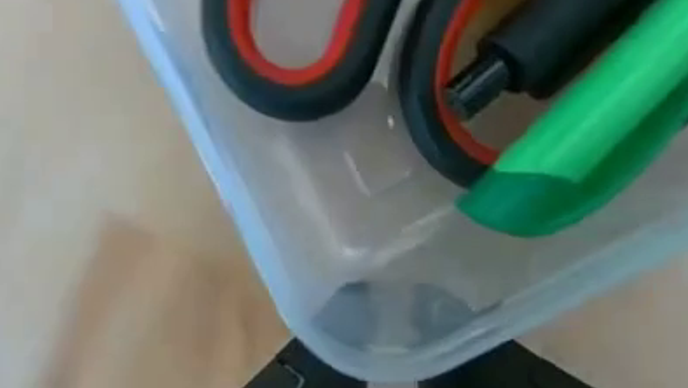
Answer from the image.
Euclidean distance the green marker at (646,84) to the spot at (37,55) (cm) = 9.0
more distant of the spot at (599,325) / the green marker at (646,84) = spot at (599,325)
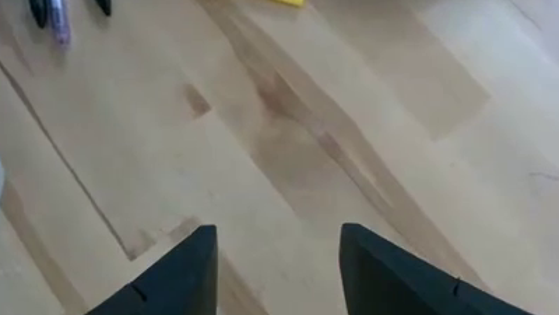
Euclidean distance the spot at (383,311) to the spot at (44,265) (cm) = 22.0
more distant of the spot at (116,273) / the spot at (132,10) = spot at (132,10)
